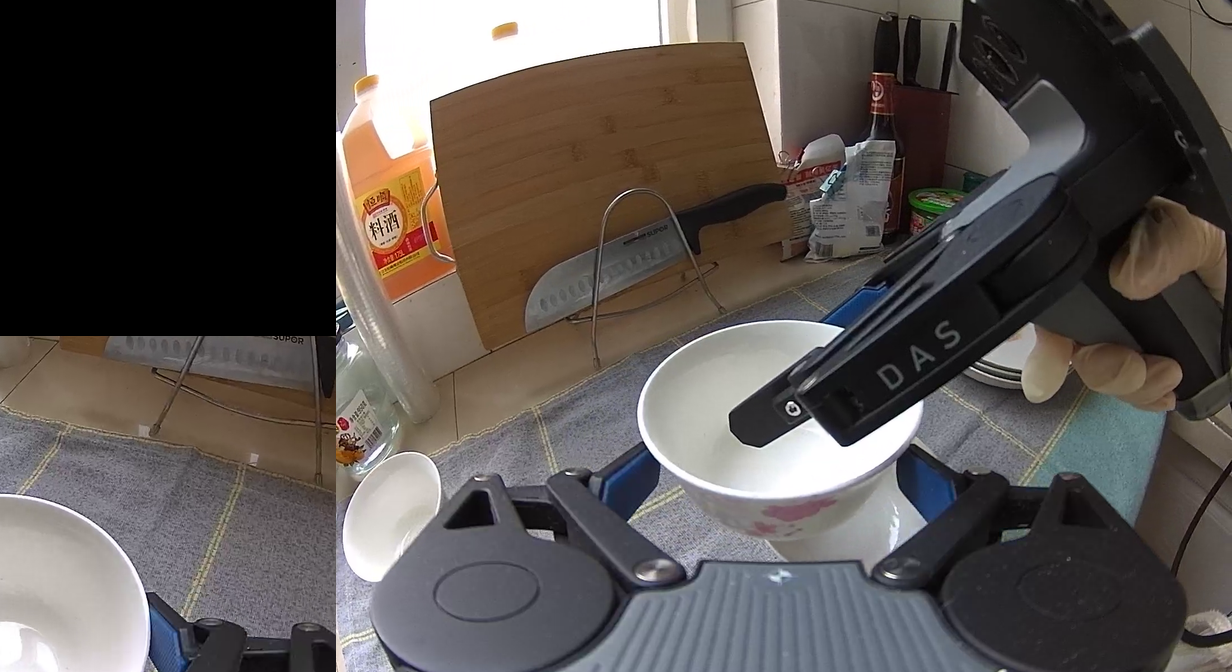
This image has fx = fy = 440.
How far away does the knife at (273,349) sit from the point where this was shot? Answer in a sentence.

The distance from the camera to the knife at (273,349) is 30.2 centimeters.

Along the viewing direction, how far away is pixel (276,619)? Answer in a sentence.

Judging by eye, pixel (276,619) is 27.1 centimeters from the camera.

Give me the direct distance from pixel (177,483) to the knife at (273,349). Answer in a sentence.

A straight line from pixel (177,483) to the knife at (273,349) would be 12.2 centimeters long.

Does pixel (151,637) fall at a range of less than 20 centimeters from the camera?

Yes

